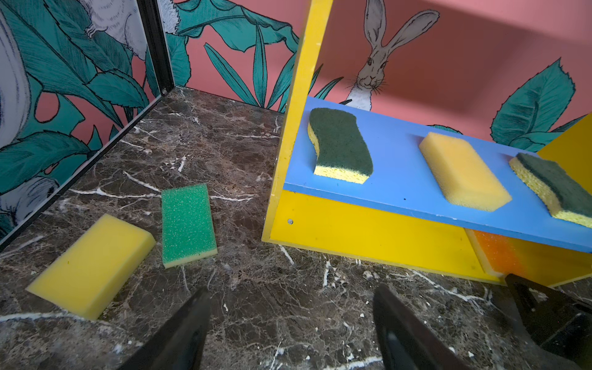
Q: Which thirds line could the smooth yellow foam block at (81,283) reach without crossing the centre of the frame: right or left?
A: Left.
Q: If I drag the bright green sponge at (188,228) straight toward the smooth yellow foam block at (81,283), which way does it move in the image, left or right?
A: Left.
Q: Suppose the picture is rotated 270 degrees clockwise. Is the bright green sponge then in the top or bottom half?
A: Bottom.
